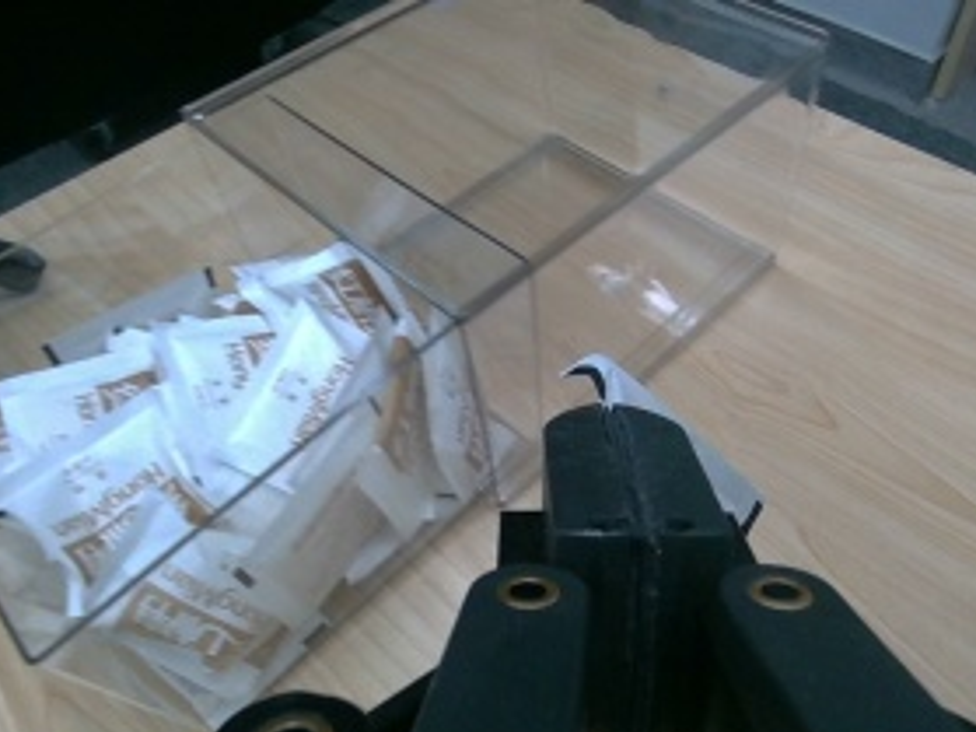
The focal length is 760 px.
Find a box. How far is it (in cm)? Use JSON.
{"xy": [453, 159], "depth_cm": 39.4}
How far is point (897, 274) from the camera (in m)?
0.358
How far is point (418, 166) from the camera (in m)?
0.379
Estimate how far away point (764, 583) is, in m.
0.074
